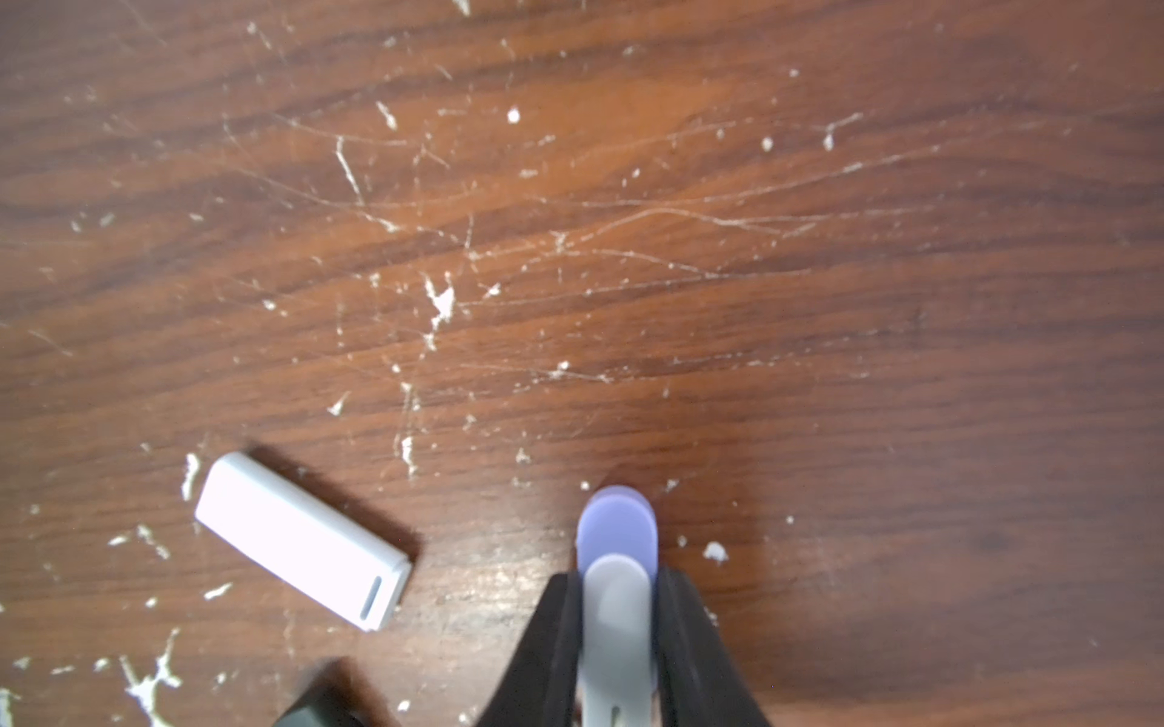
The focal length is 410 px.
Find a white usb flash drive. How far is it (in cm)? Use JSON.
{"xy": [260, 513], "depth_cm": 10.9}
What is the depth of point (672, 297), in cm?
9.9
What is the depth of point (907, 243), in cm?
9.2
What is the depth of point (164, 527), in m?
0.122
